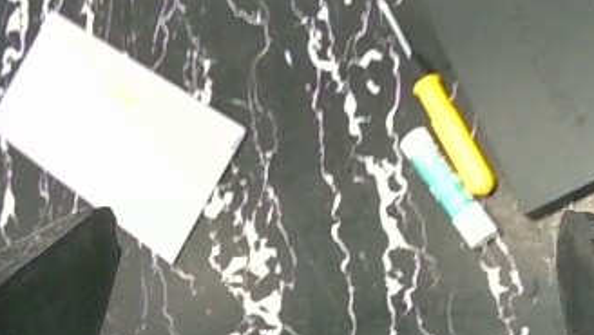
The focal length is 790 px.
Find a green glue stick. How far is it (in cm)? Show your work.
Location: (475, 225)
Edges: (409, 135), (487, 242)
Size in the image = √((487 - 409)² + (242 - 135)²) = 132 px
Real size ≈ 8.2 cm
Depth = focal length · real size / size in the image = 790 · 8.2 / 132 = 49.1 cm
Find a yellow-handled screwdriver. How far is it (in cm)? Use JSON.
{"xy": [448, 127], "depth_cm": 49.0}
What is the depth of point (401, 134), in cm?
51.9
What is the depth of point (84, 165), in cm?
60.5
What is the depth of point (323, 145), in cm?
53.8
